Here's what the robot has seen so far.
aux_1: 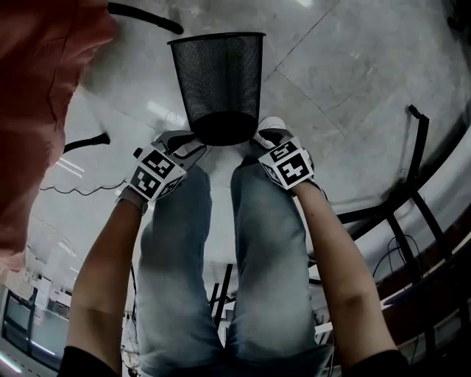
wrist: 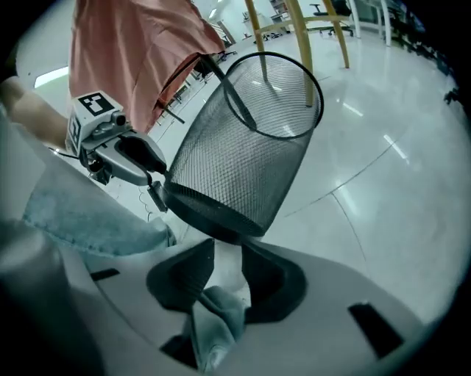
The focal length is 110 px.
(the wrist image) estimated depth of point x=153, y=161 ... 17.4 cm
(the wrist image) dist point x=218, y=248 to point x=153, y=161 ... 26.1 cm
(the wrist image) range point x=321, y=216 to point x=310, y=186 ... 7.3 cm
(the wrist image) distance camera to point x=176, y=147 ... 71.6 cm
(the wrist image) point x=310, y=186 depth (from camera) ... 23.2 cm
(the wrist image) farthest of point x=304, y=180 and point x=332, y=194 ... point x=304, y=180
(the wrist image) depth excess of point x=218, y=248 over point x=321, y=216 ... 8.5 cm
